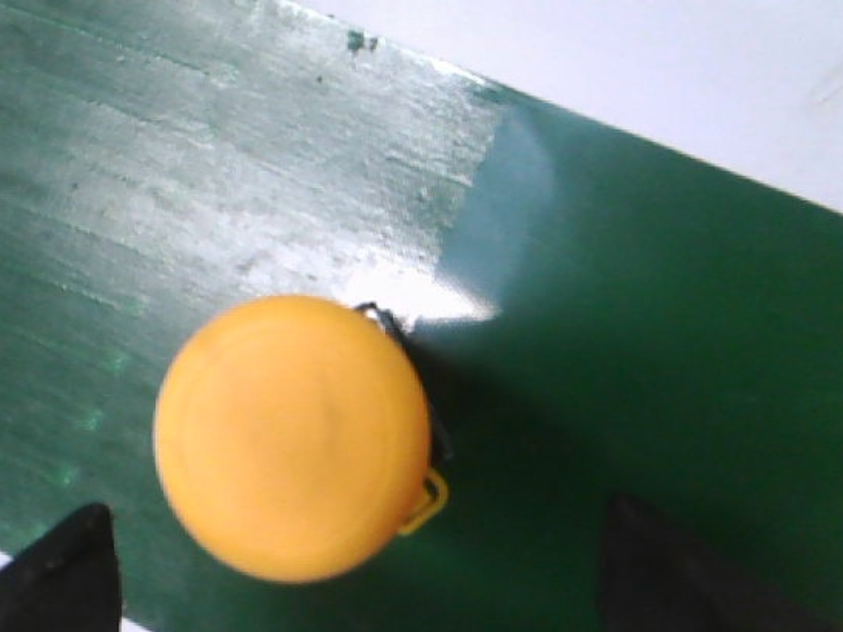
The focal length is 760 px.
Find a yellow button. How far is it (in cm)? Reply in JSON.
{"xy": [293, 412], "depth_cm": 10.9}
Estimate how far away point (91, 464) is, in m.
0.183
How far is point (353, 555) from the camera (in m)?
0.109
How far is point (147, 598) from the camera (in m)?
0.182
